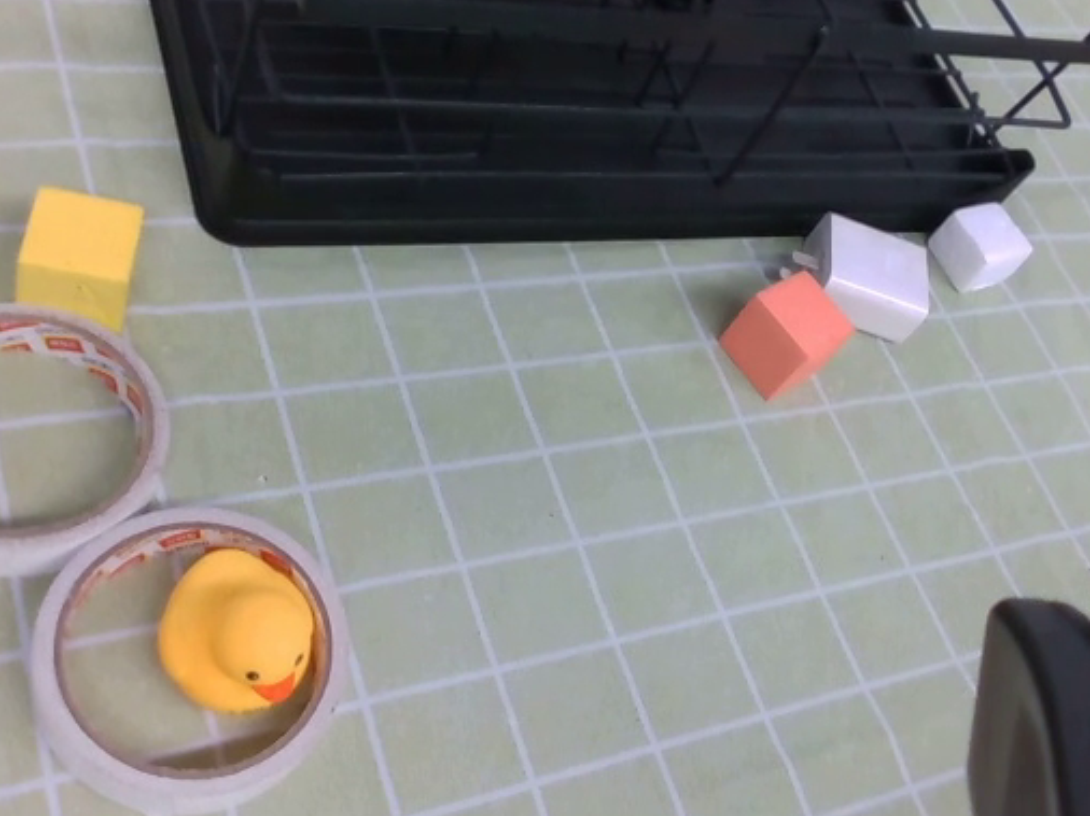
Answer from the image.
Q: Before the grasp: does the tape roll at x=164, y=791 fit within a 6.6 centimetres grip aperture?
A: No.
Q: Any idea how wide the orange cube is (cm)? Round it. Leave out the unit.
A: 5
